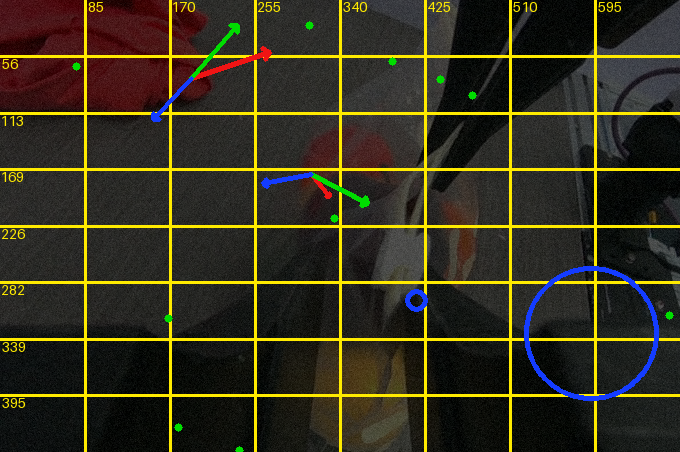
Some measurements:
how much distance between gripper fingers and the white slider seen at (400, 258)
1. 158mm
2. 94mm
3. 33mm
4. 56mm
3.
